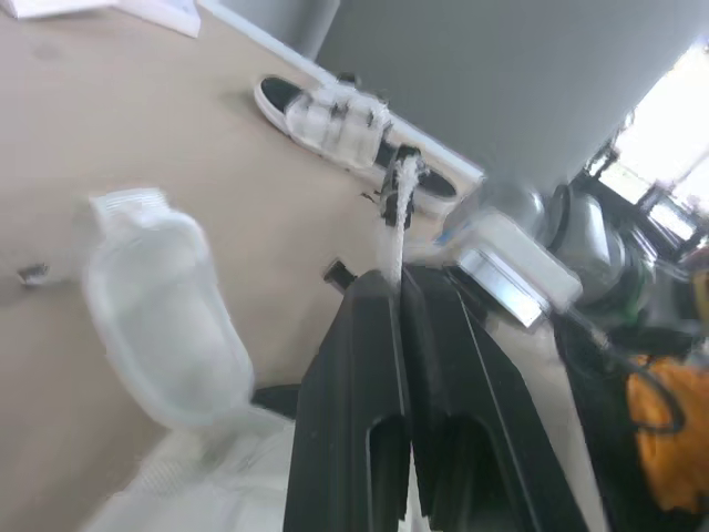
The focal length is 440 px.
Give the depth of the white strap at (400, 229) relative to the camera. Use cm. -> 8.8 centimetres
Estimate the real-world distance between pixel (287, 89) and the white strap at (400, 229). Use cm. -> 46.6 centimetres
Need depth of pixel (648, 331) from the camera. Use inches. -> 13.9 inches
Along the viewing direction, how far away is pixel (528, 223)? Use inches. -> 9.7 inches
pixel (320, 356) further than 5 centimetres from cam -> Yes
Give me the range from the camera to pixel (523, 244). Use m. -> 0.203 metres
